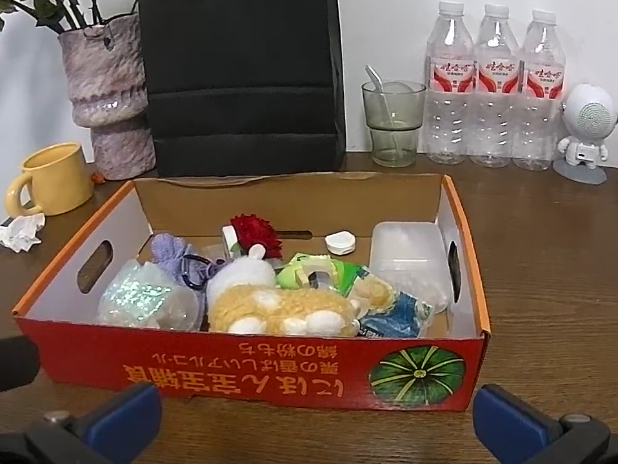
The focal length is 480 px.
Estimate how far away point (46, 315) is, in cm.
34.0
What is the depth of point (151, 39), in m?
0.546
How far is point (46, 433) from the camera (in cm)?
7.5
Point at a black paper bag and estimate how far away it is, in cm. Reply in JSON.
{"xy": [240, 25], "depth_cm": 52.5}
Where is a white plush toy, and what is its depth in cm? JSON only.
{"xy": [244, 299], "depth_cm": 32.2}
